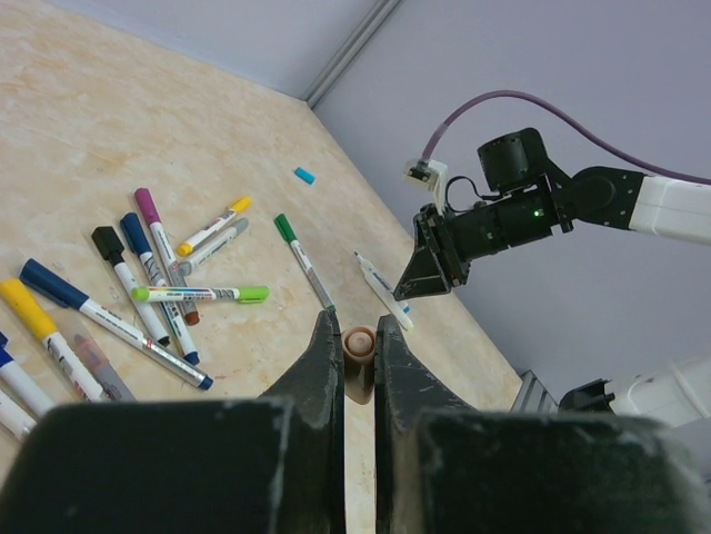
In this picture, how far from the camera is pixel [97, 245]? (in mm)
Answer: That's 323 millimeters.
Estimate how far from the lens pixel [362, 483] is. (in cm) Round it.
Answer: I'd estimate 11 centimeters.
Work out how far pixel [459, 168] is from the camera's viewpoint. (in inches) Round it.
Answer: That's 33 inches.
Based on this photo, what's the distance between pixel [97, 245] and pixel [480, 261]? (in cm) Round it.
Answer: The distance is about 67 centimeters.
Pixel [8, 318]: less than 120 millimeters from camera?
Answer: Nope.
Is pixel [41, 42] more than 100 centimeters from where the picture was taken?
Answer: Nope.
